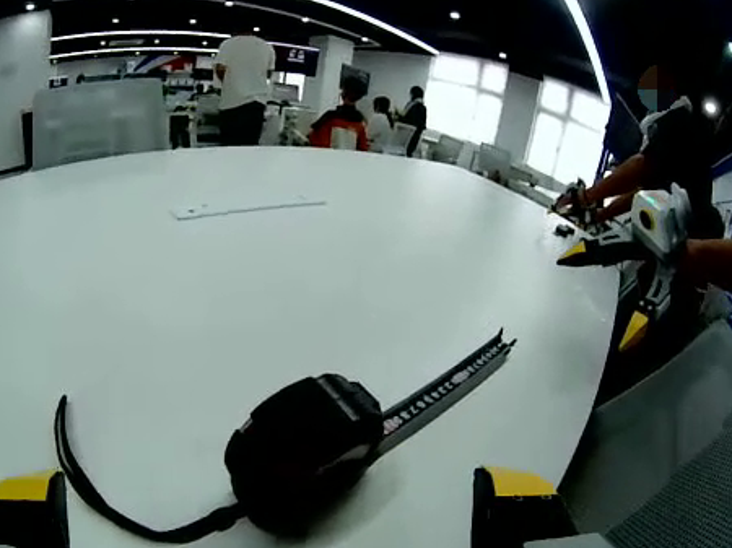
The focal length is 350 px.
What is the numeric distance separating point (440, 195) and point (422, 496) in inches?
29.12

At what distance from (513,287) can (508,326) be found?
11.5 cm

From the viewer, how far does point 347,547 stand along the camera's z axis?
0.505 feet

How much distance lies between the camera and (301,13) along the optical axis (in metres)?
4.755

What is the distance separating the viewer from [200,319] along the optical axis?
29.0 centimetres

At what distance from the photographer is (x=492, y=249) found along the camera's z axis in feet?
1.967

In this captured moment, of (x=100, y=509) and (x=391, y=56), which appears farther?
(x=391, y=56)

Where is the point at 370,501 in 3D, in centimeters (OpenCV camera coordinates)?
(1.0, 14.1, 18.3)

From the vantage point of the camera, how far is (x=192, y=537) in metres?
0.133

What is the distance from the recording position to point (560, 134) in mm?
4835

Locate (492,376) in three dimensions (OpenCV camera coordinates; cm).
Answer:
(12.7, 9.5, 31.1)

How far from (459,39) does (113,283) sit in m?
6.648

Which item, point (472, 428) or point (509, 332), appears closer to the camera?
point (472, 428)

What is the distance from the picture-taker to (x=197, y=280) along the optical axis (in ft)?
1.115

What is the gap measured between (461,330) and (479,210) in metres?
0.529

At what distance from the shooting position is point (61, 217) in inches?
16.38

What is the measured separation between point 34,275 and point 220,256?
0.251 meters

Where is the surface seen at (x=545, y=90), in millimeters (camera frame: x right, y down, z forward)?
(3258, -3136, 4739)

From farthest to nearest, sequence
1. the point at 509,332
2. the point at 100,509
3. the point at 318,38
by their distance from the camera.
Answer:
the point at 318,38 > the point at 509,332 > the point at 100,509

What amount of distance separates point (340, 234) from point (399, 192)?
1.054 ft

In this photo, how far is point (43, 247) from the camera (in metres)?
0.329

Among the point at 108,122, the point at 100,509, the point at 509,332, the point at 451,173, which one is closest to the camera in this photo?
the point at 100,509

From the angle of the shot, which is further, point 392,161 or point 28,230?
point 392,161
